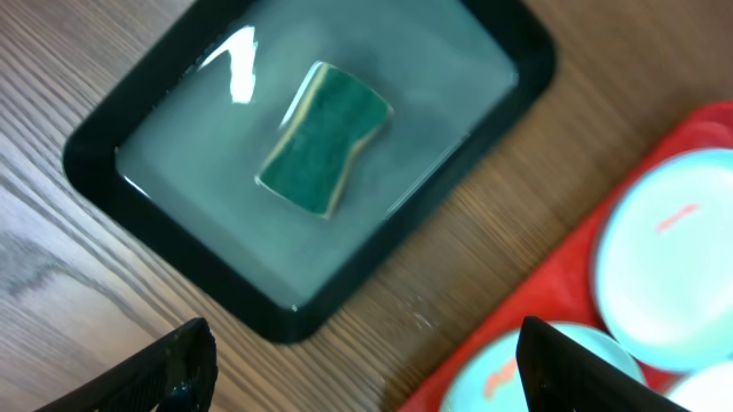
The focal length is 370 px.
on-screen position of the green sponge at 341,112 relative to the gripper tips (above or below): Above.
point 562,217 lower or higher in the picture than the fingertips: Higher.
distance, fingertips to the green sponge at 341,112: 17 cm.
